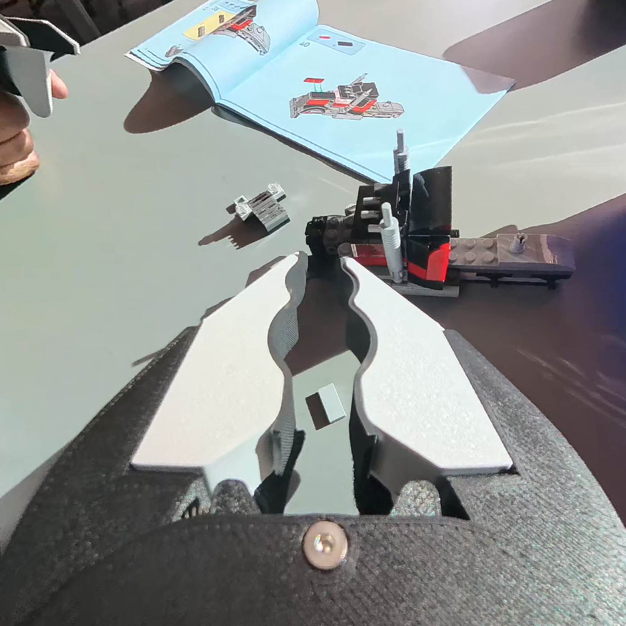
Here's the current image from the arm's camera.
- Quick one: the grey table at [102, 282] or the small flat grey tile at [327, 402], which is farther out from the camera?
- the grey table
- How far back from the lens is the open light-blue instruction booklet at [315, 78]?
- 11.4 inches
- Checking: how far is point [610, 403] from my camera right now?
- 5.7 inches
